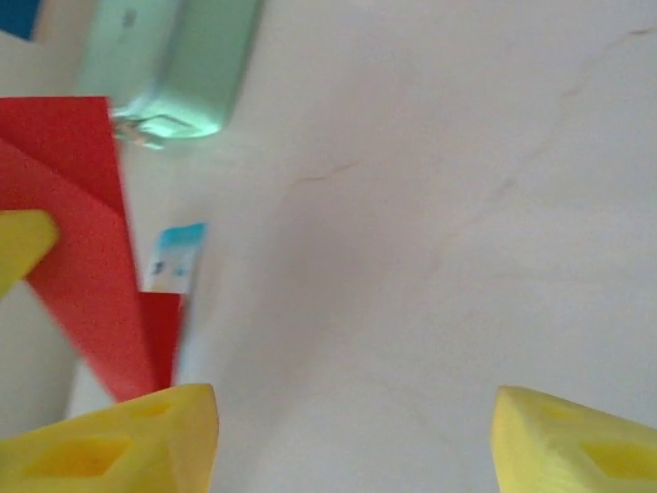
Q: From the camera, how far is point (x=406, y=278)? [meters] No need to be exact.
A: 0.31 m.
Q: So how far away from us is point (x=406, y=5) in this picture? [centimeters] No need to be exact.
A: 36 cm.
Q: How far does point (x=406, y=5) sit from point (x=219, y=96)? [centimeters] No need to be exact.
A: 22 cm.
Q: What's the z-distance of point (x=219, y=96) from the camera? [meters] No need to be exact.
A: 0.50 m.
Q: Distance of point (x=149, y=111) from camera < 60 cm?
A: Yes.
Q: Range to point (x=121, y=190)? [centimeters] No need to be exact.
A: 23 cm.
